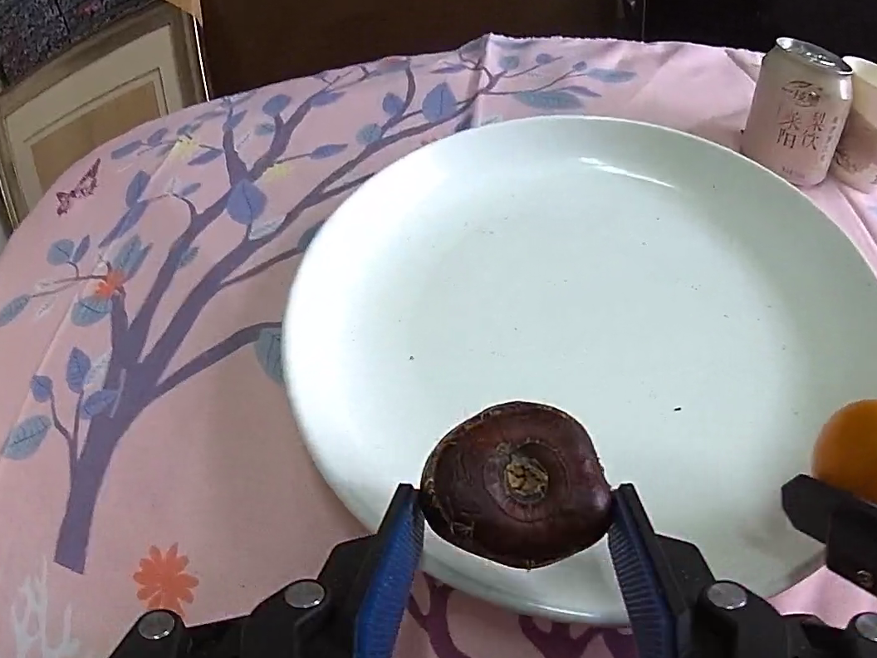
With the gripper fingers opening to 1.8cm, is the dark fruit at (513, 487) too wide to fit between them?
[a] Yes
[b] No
[a]
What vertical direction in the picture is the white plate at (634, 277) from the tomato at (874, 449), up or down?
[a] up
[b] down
[a]
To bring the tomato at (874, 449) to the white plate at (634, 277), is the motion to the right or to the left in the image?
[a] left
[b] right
[a]
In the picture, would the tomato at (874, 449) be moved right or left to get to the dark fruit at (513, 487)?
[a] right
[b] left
[b]
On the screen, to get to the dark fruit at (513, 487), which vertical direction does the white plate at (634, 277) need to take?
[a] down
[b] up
[a]
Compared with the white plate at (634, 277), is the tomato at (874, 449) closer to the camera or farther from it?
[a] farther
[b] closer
[b]
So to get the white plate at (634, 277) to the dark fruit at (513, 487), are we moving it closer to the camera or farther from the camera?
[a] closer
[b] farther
[a]
